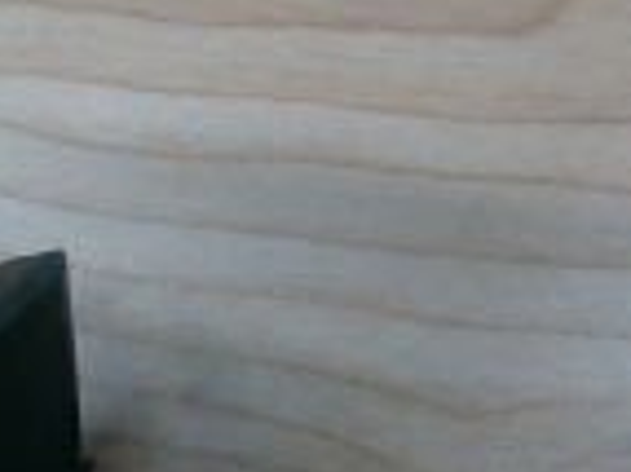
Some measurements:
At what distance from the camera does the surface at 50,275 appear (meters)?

About 0.087 meters

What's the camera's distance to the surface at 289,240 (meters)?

About 0.114 meters

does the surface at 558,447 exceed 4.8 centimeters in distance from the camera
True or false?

True

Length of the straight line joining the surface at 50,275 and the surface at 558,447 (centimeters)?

About 5.4 centimeters

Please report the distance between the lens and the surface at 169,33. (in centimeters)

About 13.0 centimeters

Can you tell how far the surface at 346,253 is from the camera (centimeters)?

About 11.2 centimeters

